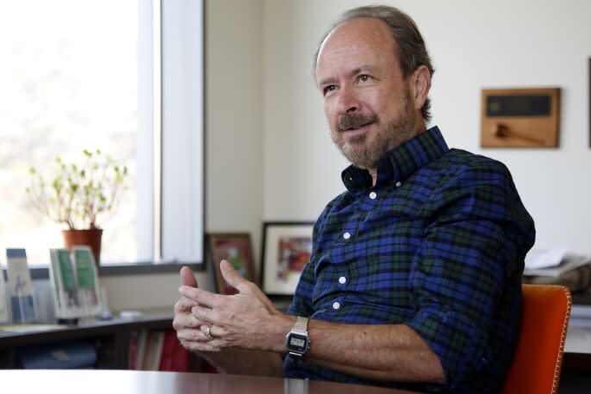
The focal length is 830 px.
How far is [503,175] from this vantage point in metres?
1.63

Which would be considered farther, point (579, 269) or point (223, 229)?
point (223, 229)

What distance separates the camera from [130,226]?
3.77 metres

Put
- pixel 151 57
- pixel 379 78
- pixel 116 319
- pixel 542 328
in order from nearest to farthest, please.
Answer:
pixel 542 328 < pixel 379 78 < pixel 116 319 < pixel 151 57

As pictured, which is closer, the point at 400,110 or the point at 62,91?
the point at 400,110

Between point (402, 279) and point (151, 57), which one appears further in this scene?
point (151, 57)

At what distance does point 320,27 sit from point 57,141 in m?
1.60

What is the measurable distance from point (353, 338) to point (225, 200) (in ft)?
9.08

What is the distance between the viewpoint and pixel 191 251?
4.04 meters

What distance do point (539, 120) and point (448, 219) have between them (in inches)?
94.8

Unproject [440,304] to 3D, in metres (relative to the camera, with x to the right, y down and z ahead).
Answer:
(0.26, 0.19, 1.50)

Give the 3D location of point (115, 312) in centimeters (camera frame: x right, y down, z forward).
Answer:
(-76, 49, 352)

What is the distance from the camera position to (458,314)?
4.84 feet

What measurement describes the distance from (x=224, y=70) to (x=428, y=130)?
2507 millimetres

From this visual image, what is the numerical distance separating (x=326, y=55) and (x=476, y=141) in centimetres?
215

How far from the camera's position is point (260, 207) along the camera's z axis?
14.7ft

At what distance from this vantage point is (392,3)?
13.8 feet

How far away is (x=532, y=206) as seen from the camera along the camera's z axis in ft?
12.6

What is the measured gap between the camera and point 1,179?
3207 millimetres

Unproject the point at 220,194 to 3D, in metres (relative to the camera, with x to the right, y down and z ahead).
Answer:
(-0.38, -0.01, 4.21)

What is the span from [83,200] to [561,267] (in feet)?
6.43

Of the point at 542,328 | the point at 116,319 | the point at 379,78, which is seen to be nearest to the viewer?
the point at 542,328

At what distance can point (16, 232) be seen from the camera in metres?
3.28
